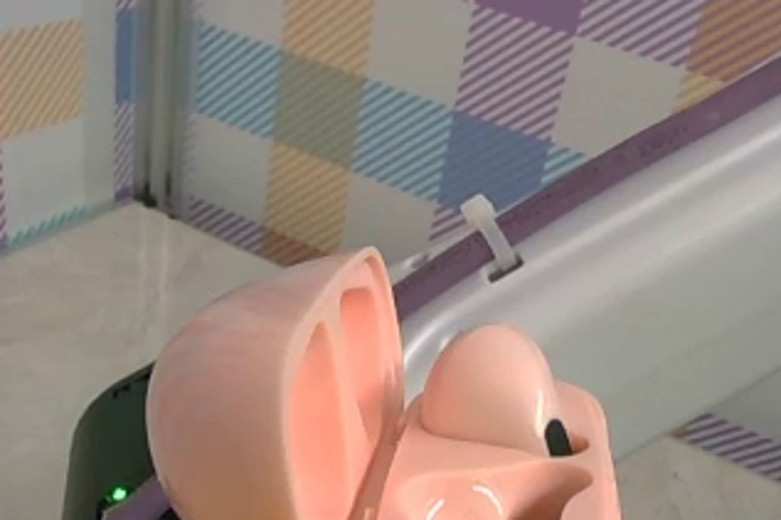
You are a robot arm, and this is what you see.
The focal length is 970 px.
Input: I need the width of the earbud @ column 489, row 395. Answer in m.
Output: 0.012 metres
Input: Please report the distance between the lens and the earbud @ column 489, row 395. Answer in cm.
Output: 8.8 centimetres
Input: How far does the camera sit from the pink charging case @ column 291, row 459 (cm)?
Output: 6.5 centimetres
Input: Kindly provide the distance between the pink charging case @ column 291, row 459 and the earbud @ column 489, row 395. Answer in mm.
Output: 26 millimetres
